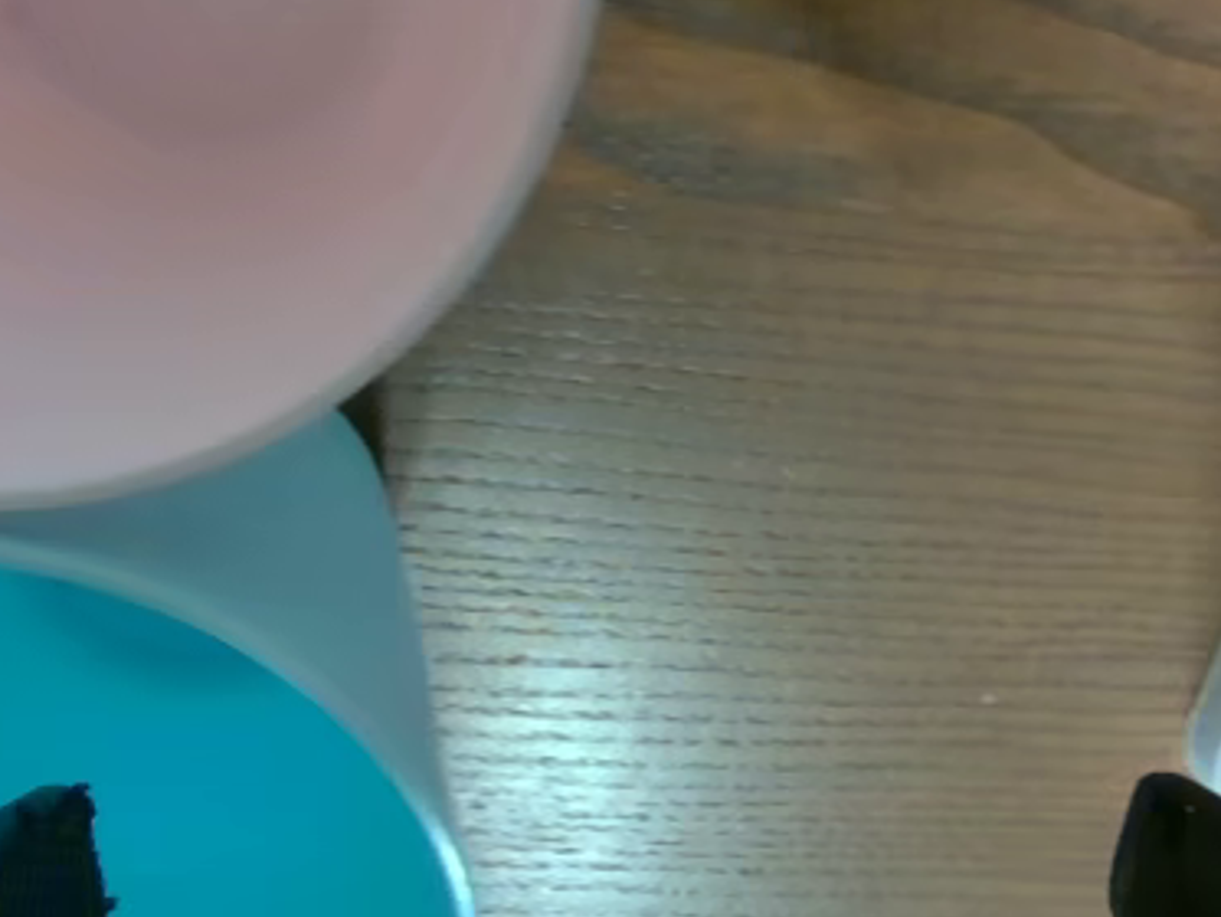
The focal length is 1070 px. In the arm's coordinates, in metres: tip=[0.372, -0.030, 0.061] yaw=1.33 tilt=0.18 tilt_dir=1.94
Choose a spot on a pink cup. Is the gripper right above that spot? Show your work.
Pink cup: pixel (256, 112)
Spot straight below the gripper: (512, 516)
Gap right in the picture ≈ -0.032 m
Gap up in the picture ≈ 0.059 m
Picture right, in the arm's axes = (cos(yaw), sin(yaw)) = (cos(1.33), sin(1.33)) = (0.238, 0.971)
Picture up, in the arm's axes = (-sin(yaw), cos(yaw)) = (-0.971, 0.238)
Move = gap right × picture right + gap up × picture up = -0.032 × (0.238, 0.971) + 0.059 × (-0.971, 0.238) = (-0.065, -0.017) m
Goal = tip + move = (0.372, -0.030) + (-0.065, -0.017) = (0.307, -0.047) m
Distance to move = √((-0.065)² + (-0.017)²) = 0.067 m
Lined up (within 0.02 m)? 0.067 ≥ 0.02, so no
